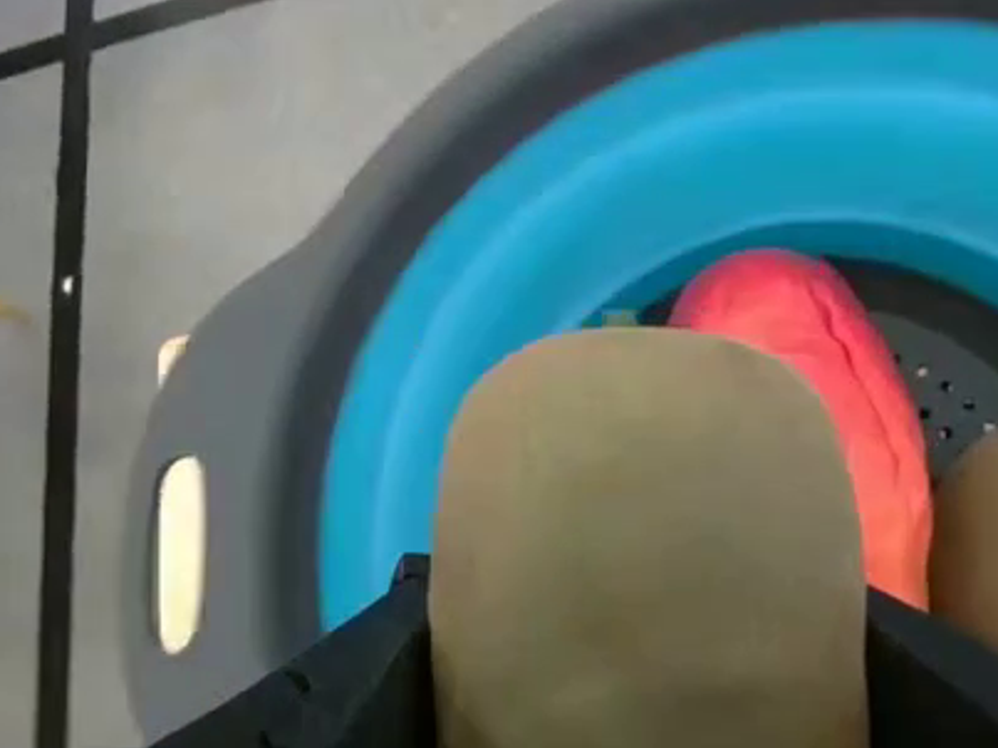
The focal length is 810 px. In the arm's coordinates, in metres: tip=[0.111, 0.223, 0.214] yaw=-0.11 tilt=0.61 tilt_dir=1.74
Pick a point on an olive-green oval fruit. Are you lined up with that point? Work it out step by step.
Olive-green oval fruit: pixel (647, 605)
Spot straight below the gripper: (622, 591)
Offset right in the image ≈ 0.005 m
Offset up in the image ≈ -0.003 m
Image right, in the arm's axes = (cos(yaw), sin(yaw)) = (cos(-0.11), sin(-0.11)) = (0.994, -0.110)
Image up, in the arm's axes = (-sin(yaw), cos(yaw)) = (0.110, 0.994)
Move = offset right × image right + offset up × image up = 0.005 × (0.994, -0.110) + (-0.003) × (0.110, 0.994) = (0.005, -0.004) m
New position = tip + move = (0.111, 0.223) + (0.005, -0.004) = (0.116, 0.219) m
Length of the move = √(0.005² + (-0.004)²) = 0.006 m
Lined up (within 0.02 m)? 0.006 < 0.02, so yes
